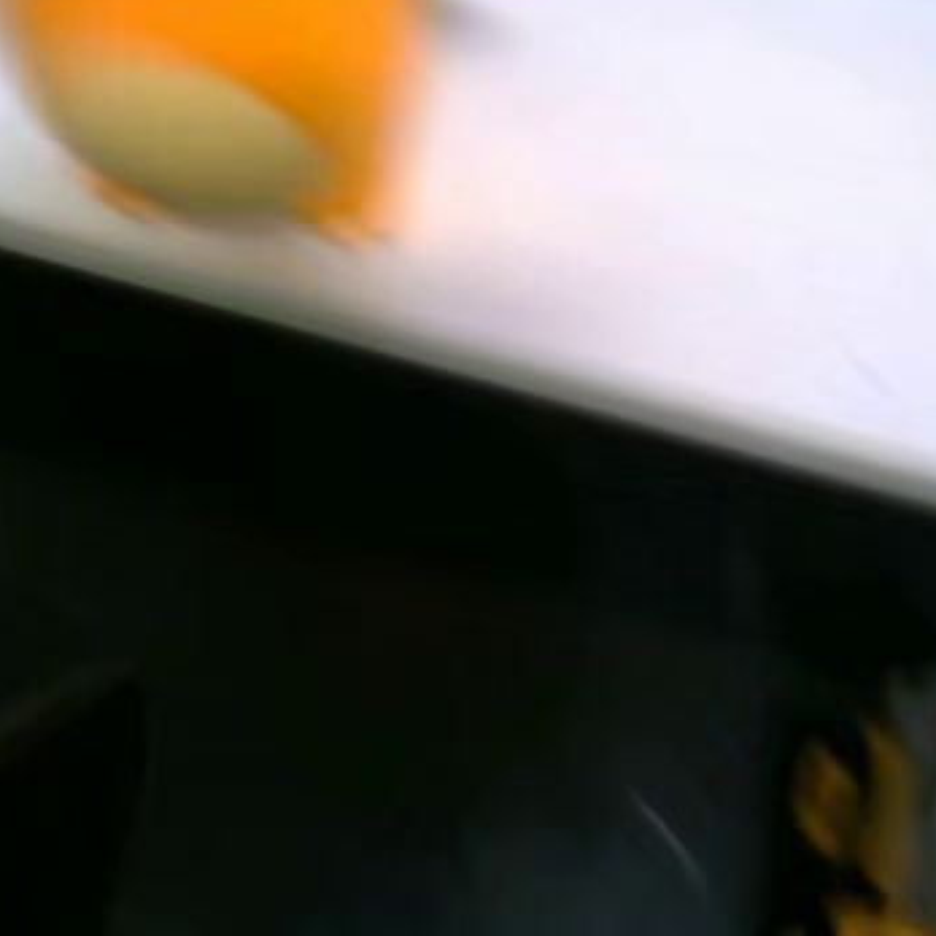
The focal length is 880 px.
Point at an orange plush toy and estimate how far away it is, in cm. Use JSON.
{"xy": [219, 71], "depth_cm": 12.0}
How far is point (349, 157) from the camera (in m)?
0.144
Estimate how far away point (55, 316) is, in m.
0.260
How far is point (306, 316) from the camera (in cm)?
16.2
